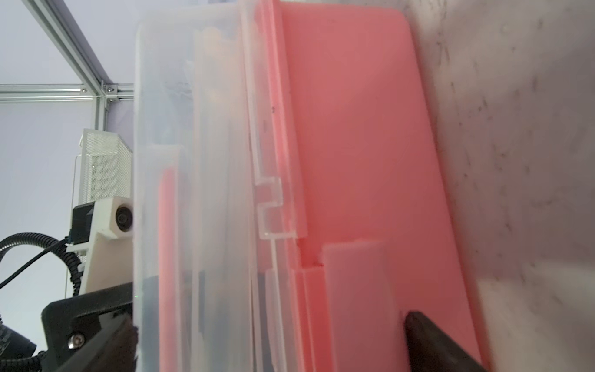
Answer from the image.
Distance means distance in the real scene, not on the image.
line length pixel (71, 308) to pixel (297, 360) = 144 mm
greater camera distance (pixel (297, 360), pixel (469, 230)) = pixel (469, 230)
pixel (226, 27) camera range = 111 mm
closer to viewer pixel (223, 40) vs pixel (21, 348) = pixel (223, 40)
pixel (71, 308) distance from viewpoint = 157 mm
pixel (431, 303) depth (from camera) = 118 mm
